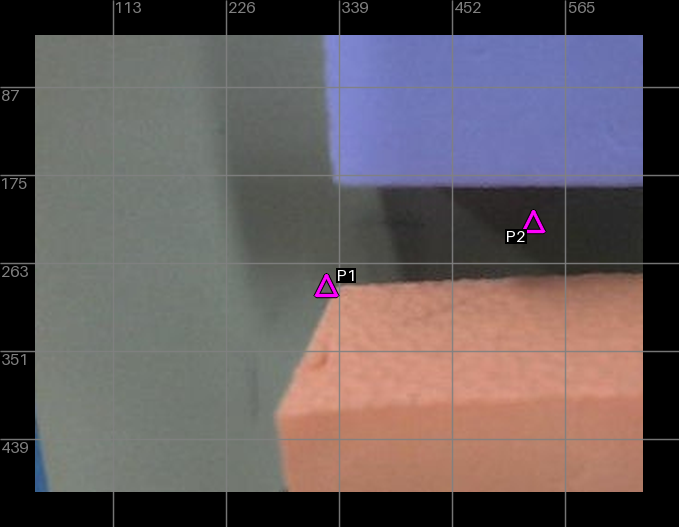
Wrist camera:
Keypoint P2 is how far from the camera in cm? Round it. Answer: 19 cm.
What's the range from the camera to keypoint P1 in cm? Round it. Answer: 20 cm.
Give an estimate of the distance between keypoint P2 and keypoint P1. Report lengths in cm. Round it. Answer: 5 cm.
